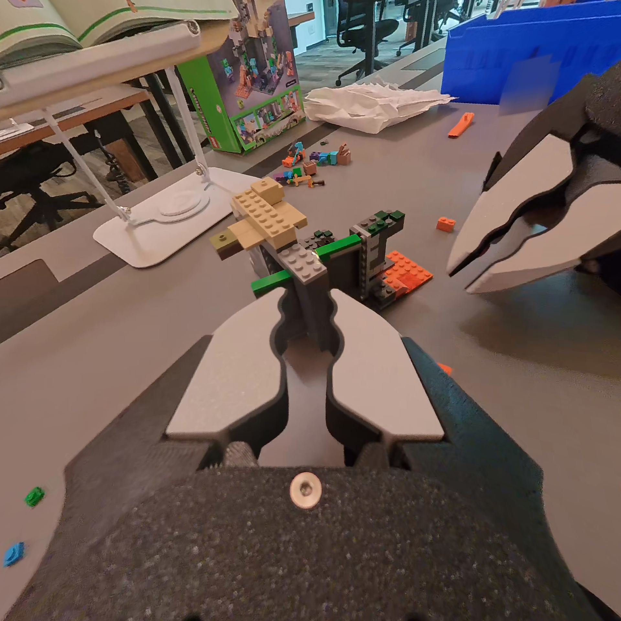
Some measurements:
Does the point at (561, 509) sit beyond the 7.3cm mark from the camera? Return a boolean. true
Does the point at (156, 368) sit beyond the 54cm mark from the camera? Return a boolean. false
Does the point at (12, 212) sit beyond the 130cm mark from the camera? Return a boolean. true
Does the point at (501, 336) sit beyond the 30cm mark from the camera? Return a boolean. false
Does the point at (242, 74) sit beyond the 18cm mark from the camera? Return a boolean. true
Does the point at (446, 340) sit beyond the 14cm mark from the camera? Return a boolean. true
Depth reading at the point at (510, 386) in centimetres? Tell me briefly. Measured from the camera, the point at (510, 386) is 17.7cm away.
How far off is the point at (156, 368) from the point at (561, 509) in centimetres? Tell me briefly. Going straight from the point at (561, 509) to the point at (156, 368) covers 28.4cm.
